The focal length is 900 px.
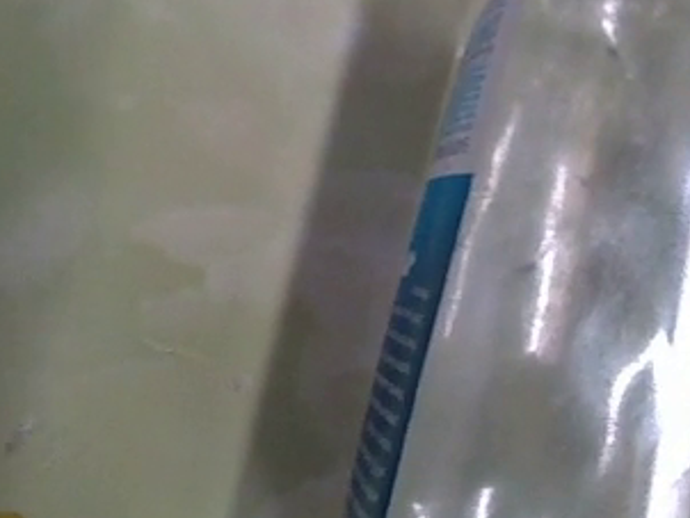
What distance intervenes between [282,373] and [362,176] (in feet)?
0.115

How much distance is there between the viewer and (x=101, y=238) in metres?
0.148

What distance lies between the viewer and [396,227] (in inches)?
5.96

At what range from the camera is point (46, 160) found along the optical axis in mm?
148

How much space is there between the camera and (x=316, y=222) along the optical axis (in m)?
0.150

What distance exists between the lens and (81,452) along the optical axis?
14.8 cm

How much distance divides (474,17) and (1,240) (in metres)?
0.086

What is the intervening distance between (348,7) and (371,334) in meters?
0.055

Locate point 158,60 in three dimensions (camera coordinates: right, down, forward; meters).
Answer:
(-0.030, -0.033, 0.149)

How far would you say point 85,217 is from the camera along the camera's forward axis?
5.83 inches

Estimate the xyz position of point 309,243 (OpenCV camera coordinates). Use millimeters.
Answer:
(-6, -3, 150)

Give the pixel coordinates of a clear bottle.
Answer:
(618, 293)

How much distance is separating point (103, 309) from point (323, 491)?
4.6 centimetres

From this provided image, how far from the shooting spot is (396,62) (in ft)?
0.496

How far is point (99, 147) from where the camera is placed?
14.8cm
